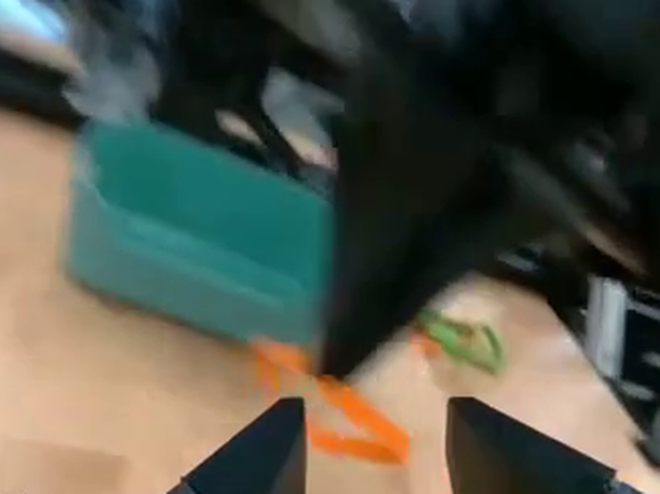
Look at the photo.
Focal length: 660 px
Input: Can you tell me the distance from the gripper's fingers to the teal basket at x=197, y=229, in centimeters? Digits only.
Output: 32.2
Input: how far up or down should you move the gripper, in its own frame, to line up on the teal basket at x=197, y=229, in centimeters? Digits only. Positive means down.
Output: 2.9
